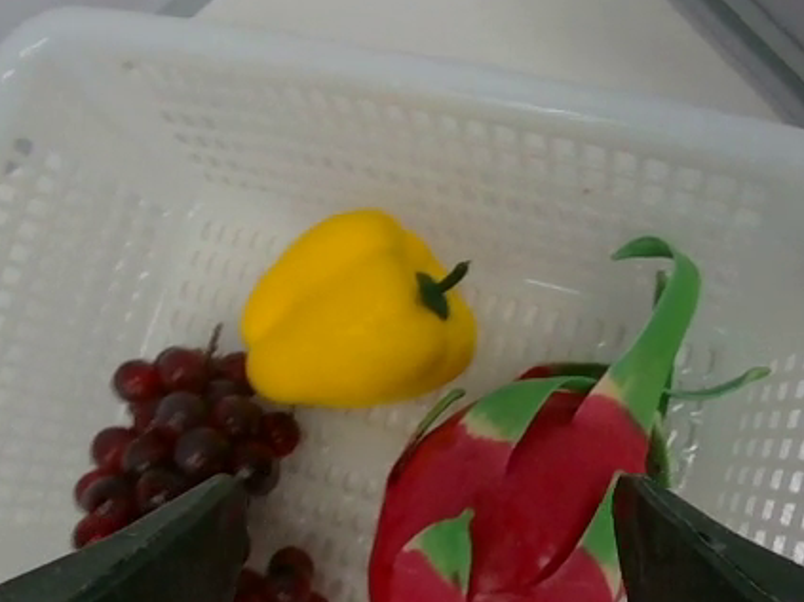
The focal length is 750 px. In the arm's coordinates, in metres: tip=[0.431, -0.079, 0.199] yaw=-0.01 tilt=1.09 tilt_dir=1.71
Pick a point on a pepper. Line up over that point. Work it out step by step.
Pepper: pixel (356, 323)
Going straight down, the gripper lands at: (500, 505)
Error right in the picture ≈ -0.056 m
Error up in the picture ≈ 0.065 m
Picture right, in the arm's axes = (cos(yaw), sin(yaw)) = (cos(-0.01), sin(-0.01)) = (1.000, -0.010)
Picture up, in the arm's axes = (-sin(yaw), cos(yaw)) = (0.010, 1.000)
Move = error right · picture right + error up · picture up = -0.056 · (1.000, -0.010) + 0.065 · (0.010, 1.000) = (-0.055, 0.066) m
Goal = tip + move = (0.431, -0.079) + (-0.055, 0.066) = (0.376, -0.013) m
Length of the move = √((-0.055)² + 0.066²) = 0.086 m
Lined up before moving (within 0.02 m)? 0.086 ≥ 0.02, so no
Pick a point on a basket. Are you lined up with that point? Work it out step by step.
Basket: pixel (135, 158)
Going straight down, the gripper lands at: (500, 505)
Error right in the picture ≈ -0.174 m
Error up in the picture ≈ 0.157 m
Picture right, in the arm's axes = (cos(yaw), sin(yaw)) = (cos(-0.01), sin(-0.01)) = (1.000, -0.010)
Picture up, in the arm's axes = (-sin(yaw), cos(yaw)) = (0.010, 1.000)
Move = error right · picture right + error up · picture up = -0.174 · (1.000, -0.010) + 0.157 · (0.010, 1.000) = (-0.172, 0.159) m
Goal = tip + move = (0.431, -0.079) + (-0.172, 0.159) = (0.259, 0.080) m
Length of the move = √((-0.172)² + 0.159²) = 0.234 m
Lined up (within 0.02 m)? 0.234 ≥ 0.02, so no
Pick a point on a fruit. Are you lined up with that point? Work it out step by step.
Fruit: pixel (135, 380)
Going straight down, the gripper lands at: (500, 505)
Error right in the picture ≈ -0.156 m
Error up in the picture ≈ 0.051 m
Picture right, in the arm's axes = (cos(yaw), sin(yaw)) = (cos(-0.01), sin(-0.01)) = (1.000, -0.010)
Picture up, in the arm's axes = (-sin(yaw), cos(yaw)) = (0.010, 1.000)
Move = error right · picture right + error up · picture up = -0.156 · (1.000, -0.010) + 0.051 · (0.010, 1.000) = (-0.155, 0.053) m
Goal = tip + move = (0.431, -0.079) + (-0.155, 0.053) = (0.276, -0.026) m
Length of the move = √((-0.155)² + 0.053²) = 0.164 m
Lined up (within 0.02 m)? 0.164 ≥ 0.02, so no
